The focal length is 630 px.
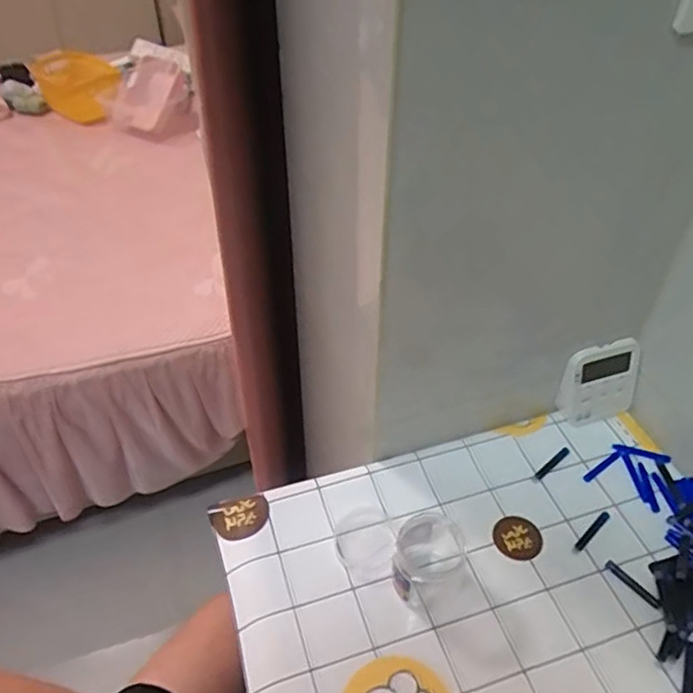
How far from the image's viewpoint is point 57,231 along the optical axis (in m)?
1.174

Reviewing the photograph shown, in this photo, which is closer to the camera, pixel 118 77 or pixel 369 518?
pixel 369 518

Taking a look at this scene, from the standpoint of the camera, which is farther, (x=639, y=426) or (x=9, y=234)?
(x=9, y=234)

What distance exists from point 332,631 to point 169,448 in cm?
72.0

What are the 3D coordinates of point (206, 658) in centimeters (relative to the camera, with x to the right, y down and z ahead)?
(-14.8, 33.0, 65.9)

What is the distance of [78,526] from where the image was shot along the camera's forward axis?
1.322 m

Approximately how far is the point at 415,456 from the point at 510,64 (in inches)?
13.31

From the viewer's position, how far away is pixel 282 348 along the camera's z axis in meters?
1.060

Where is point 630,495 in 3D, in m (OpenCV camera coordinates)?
(0.254, 0.134, 0.562)

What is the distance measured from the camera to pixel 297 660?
45.6cm

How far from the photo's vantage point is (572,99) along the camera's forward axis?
1.418 feet

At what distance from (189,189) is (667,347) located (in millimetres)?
1128

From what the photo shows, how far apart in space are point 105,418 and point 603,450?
76.8 centimetres

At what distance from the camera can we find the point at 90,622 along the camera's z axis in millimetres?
1283

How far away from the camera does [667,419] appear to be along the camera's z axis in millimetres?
597

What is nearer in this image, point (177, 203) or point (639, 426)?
point (639, 426)

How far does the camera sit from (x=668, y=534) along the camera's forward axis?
20.84 inches

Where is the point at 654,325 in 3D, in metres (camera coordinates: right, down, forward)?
(0.285, -0.019, 0.582)

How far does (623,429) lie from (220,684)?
49.3 centimetres

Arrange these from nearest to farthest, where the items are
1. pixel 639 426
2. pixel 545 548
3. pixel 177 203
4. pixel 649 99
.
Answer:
1. pixel 649 99
2. pixel 545 548
3. pixel 639 426
4. pixel 177 203

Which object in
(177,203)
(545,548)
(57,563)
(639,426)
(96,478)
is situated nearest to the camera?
(545,548)

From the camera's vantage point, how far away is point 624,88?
17.17 inches

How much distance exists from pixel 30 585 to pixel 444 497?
1.090 m
